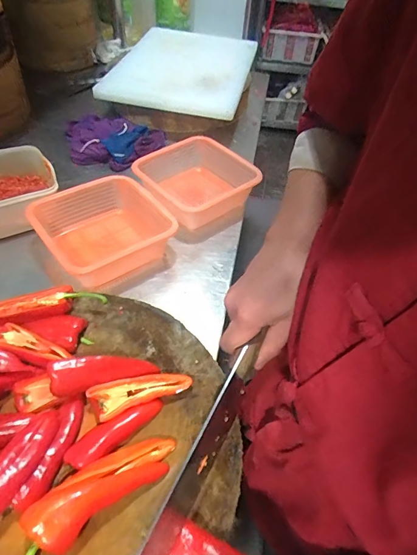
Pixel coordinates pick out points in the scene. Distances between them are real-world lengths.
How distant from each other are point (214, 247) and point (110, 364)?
350 millimetres

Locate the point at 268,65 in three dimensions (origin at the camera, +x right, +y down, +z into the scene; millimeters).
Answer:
(368, -1306, 2354)

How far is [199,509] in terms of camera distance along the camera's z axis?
395 mm

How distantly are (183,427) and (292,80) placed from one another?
8.233 ft

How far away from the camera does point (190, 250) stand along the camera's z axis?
735mm

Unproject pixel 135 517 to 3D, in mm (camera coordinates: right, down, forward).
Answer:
(-74, 244, 389)

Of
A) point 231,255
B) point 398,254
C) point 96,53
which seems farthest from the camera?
point 96,53

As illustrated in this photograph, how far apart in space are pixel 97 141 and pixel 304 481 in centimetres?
84.3

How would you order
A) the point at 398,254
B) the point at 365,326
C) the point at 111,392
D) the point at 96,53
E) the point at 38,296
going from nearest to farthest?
1. the point at 398,254
2. the point at 365,326
3. the point at 111,392
4. the point at 38,296
5. the point at 96,53

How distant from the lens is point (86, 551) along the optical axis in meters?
0.369

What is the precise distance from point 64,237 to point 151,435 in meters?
0.441

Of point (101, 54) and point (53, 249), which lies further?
point (101, 54)

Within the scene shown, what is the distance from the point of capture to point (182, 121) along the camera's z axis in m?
1.035

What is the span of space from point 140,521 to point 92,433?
105mm

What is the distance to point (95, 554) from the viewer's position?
366mm

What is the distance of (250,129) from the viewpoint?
1.073 m

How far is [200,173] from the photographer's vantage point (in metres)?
0.896

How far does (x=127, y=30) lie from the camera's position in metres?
1.370

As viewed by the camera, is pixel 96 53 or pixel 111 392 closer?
pixel 111 392

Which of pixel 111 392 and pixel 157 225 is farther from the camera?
pixel 157 225

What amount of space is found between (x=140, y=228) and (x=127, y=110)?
1.389 feet

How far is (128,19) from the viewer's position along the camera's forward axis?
52.95 inches

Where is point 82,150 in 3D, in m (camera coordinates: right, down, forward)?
(-0.300, -0.302, 0.911)
